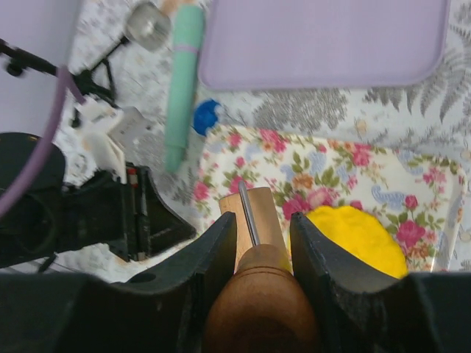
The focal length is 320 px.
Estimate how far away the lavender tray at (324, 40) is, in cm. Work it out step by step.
Actual size ≈ 31.0 cm
Edge pixels: (202, 45), (444, 45)
Size in pixels = 444 - 202 = 242 px
Depth = focal length × actual size / size in pixels = 320 × 31.0 / 242 = 41.0 cm
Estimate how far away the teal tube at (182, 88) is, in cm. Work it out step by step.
Actual size ≈ 3.5 cm
Edge pixels: (170, 87), (195, 90)
Size in pixels = √((195 - 170)² + (90 - 87)²) = 25 px
Depth = focal length × actual size / size in pixels = 320 × 3.5 / 25 = 44.8 cm
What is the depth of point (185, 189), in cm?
44.6
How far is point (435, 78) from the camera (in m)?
0.323
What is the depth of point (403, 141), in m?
0.328
